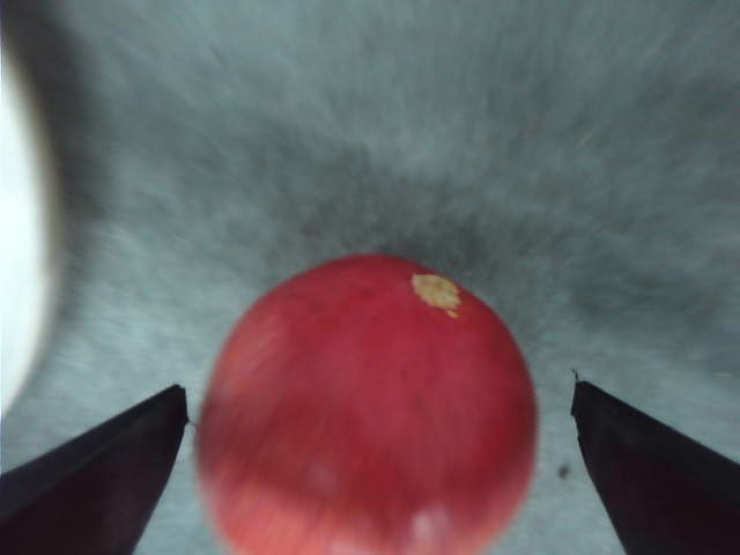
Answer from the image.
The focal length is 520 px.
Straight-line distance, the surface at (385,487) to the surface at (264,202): 10 cm.
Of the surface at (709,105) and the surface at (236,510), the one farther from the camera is the surface at (709,105).
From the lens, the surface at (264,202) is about 16 cm away.
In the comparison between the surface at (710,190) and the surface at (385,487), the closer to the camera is the surface at (385,487).
